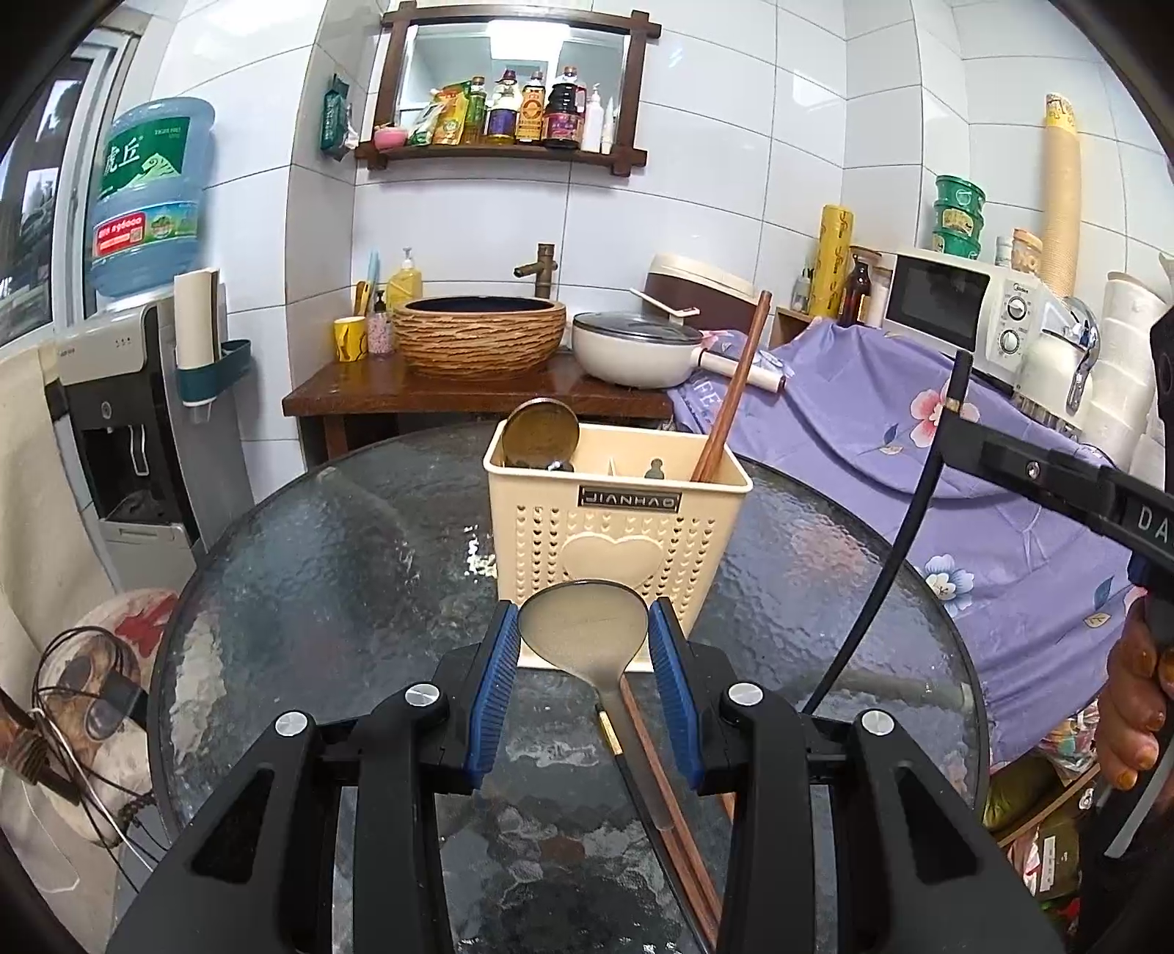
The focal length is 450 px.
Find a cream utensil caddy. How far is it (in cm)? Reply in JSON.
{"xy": [617, 528], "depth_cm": 23.8}
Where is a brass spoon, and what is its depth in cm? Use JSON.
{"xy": [540, 433], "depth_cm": 26.4}
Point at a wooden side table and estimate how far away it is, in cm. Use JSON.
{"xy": [441, 389], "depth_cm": 81.4}
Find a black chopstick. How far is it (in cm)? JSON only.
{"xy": [903, 543], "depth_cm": 14.7}
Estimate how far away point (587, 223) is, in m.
1.070
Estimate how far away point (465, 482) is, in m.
0.520
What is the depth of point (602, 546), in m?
0.242
